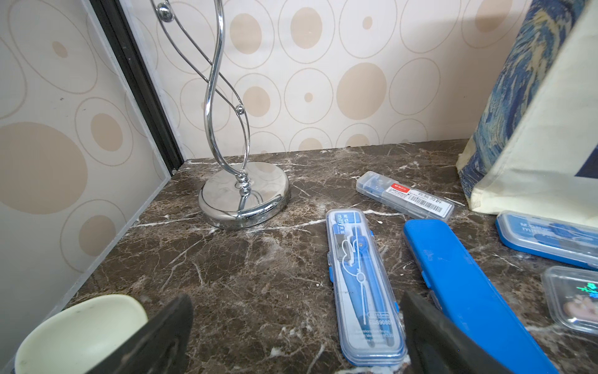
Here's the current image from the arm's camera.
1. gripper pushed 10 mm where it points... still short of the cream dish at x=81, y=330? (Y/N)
Y
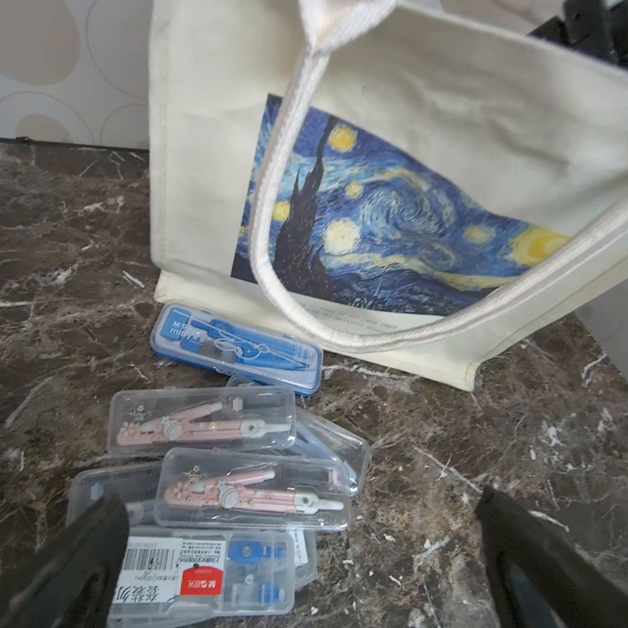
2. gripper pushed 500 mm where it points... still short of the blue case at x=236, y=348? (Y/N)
N
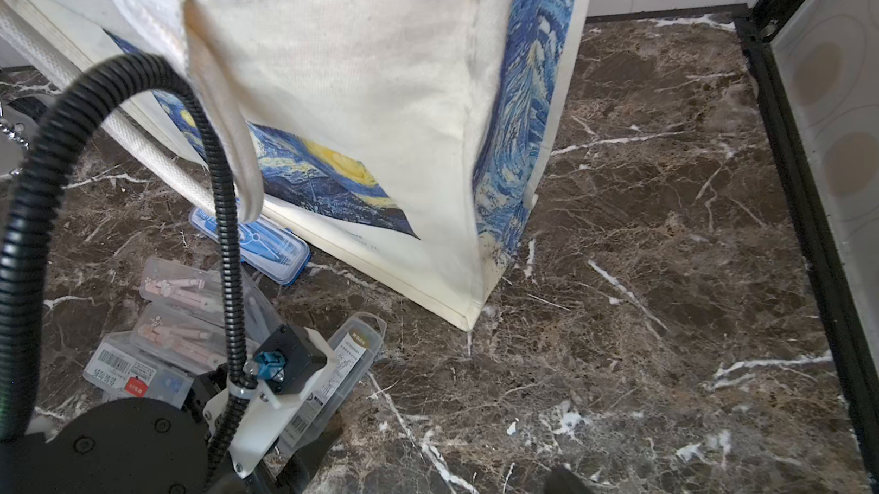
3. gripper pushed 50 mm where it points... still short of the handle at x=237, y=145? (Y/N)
Y
